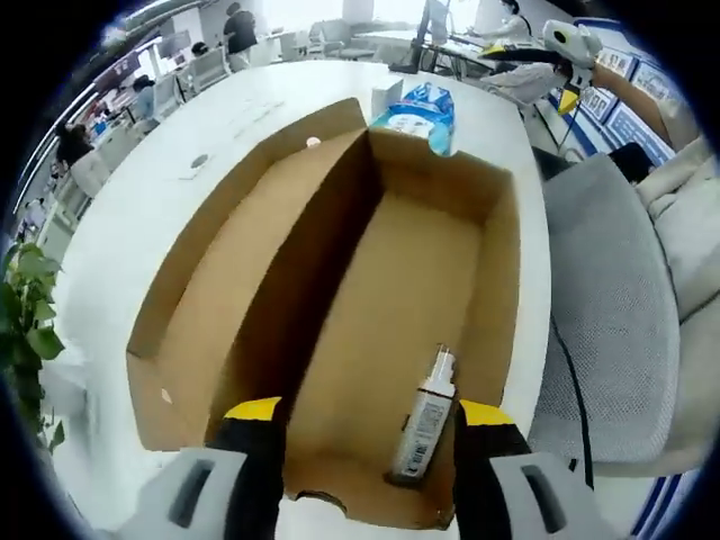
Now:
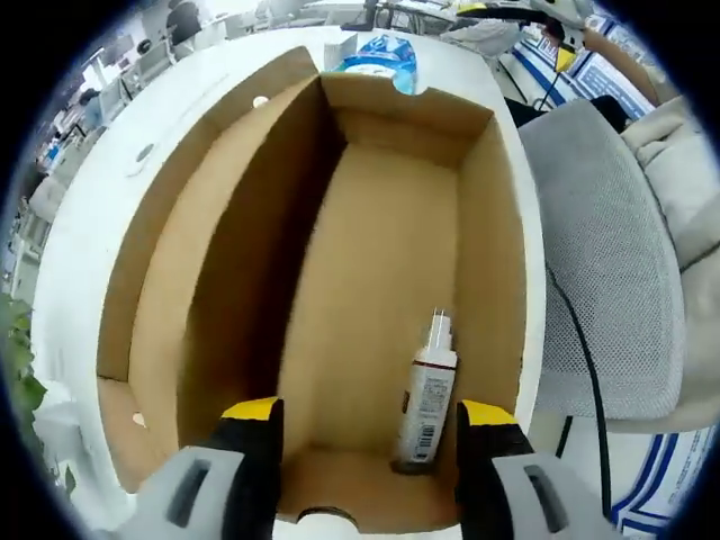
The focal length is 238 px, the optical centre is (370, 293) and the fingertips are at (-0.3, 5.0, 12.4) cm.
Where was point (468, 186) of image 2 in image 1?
[487, 241]
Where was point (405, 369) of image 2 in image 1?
[411, 395]
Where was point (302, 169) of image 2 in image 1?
[345, 212]
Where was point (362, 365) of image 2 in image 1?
[375, 386]
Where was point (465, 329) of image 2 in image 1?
[465, 365]
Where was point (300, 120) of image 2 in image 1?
[348, 168]
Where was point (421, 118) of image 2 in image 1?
[450, 177]
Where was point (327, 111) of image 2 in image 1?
[371, 161]
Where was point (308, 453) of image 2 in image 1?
[316, 458]
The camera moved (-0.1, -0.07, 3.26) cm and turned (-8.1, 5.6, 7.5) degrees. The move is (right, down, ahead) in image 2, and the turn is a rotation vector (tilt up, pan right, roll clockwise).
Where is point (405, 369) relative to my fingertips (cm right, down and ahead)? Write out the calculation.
In image 1: (411, 395)
Lens distortion: too large to triangulate
Depth by eye: about 17.2 cm
Right of the camera: about 2.6 cm
Down from the camera: about 5.8 cm
From the fingertips = (right, down, depth) - fingertips = (2.6, 5.8, 17.2) - (-0.3, 5.0, 12.4) = (2.9, 0.8, 4.8) cm
Would closing now pinch that exact spot? no
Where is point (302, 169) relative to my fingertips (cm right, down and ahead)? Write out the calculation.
In image 1: (345, 212)
Lens distortion: too large to triangulate
Depth by eye: about 16.7 cm
Right of the camera: about -5.6 cm
Down from the camera: about -10.0 cm
From the fingertips = (right, down, depth) - fingertips = (-5.6, -10.0, 16.7) - (-0.3, 5.0, 12.4) = (-5.3, -15.0, 4.3) cm
Would closing now pinch that exact spot? no
